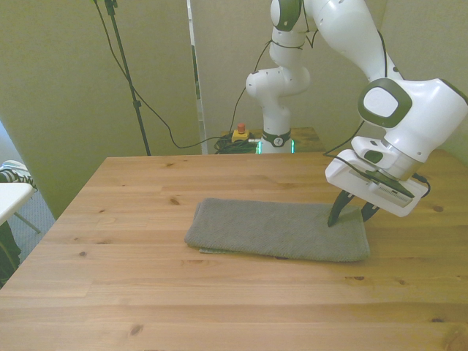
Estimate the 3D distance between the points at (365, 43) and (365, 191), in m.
0.337
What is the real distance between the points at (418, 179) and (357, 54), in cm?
31.6
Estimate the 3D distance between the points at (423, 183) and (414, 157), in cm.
9.8
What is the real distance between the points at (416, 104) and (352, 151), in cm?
13.1
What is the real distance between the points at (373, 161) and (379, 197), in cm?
9.7
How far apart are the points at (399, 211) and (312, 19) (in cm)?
53.1
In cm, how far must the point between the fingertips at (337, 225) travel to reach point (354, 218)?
4.0
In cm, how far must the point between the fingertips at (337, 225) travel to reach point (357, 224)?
4.2
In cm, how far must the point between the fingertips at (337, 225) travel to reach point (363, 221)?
5.5
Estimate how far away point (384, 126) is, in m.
0.552
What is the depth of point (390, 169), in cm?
54.0
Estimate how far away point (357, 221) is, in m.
0.636
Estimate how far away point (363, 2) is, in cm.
62.8
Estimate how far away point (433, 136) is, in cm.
49.9
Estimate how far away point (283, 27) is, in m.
0.778
